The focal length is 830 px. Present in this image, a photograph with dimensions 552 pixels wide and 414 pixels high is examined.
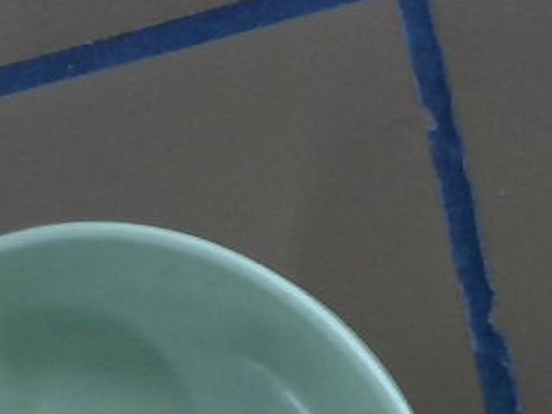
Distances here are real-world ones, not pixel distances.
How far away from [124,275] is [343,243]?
74 millimetres

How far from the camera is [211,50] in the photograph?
259mm

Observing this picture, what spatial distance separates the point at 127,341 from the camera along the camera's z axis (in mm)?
203

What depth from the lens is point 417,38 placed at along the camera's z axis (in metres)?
0.236

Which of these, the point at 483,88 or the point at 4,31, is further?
the point at 4,31

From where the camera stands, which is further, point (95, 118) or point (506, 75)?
point (95, 118)

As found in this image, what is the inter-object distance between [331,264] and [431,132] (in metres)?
0.049

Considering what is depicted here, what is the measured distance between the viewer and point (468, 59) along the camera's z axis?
23.0 cm

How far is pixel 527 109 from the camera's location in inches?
8.86

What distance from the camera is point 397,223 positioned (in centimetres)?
23.9

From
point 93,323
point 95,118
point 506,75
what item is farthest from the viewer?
point 95,118

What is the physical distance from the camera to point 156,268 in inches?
7.57

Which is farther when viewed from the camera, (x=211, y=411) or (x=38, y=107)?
(x=38, y=107)

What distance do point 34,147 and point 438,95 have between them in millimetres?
134

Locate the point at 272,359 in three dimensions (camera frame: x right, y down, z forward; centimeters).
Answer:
(-0.1, 3.6, 20.1)

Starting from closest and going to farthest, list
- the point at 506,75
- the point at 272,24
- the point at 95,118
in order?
the point at 506,75 < the point at 272,24 < the point at 95,118

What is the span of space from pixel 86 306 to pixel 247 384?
4.2 cm

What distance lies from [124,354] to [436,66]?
0.376ft

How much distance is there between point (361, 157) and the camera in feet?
0.796

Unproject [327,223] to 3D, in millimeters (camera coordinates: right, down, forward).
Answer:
(15, 5, 247)

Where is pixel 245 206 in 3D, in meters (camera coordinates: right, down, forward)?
(-0.009, 0.000, 0.256)

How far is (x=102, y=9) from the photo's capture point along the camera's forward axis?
10.71 inches

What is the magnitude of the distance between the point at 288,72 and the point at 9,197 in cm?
10.4
